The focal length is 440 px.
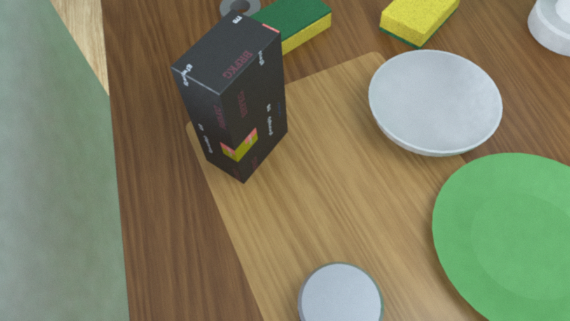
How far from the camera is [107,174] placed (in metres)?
1.158

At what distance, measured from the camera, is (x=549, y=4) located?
0.627 m

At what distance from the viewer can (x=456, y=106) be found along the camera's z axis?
0.579 metres

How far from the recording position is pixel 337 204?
52.3 centimetres

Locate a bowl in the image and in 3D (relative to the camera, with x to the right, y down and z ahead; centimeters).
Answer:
(434, 102), at (20.0, -7.7, 58.6)

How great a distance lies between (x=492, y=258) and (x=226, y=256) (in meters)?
0.292

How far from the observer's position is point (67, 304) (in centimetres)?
74.9

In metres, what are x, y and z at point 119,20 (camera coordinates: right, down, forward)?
(-0.265, -0.224, 0.703)

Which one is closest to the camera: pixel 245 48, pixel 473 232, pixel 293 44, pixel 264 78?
pixel 245 48

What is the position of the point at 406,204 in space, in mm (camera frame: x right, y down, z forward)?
(143, 51, 519)

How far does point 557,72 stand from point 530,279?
0.309 metres

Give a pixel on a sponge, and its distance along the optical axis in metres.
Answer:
[295,20], 0.636 metres

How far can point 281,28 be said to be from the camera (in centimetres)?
62.9

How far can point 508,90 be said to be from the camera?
23.47 inches

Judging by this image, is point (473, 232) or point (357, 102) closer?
point (473, 232)

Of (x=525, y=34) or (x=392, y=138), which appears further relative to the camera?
(x=525, y=34)

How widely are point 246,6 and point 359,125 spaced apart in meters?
0.279

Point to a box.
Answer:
(235, 93)

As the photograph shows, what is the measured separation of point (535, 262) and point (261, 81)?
35.0 centimetres

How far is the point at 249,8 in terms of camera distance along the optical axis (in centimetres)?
69.5
